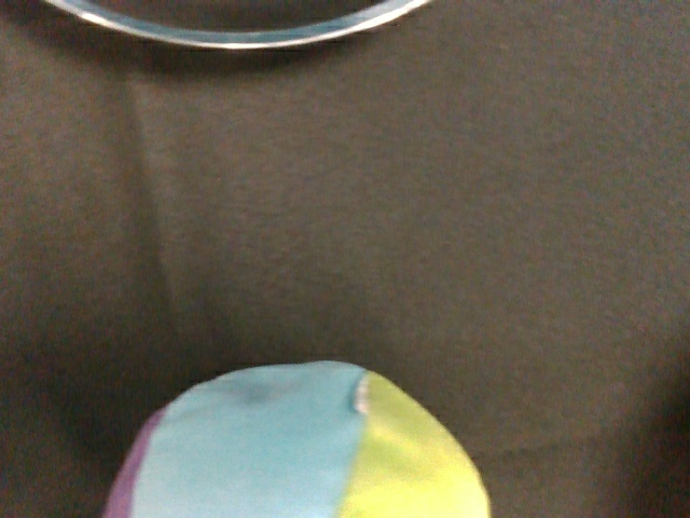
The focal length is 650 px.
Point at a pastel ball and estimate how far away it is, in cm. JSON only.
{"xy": [303, 442], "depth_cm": 15.3}
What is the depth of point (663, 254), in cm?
23.2
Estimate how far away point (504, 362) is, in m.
0.233
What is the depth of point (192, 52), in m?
0.235
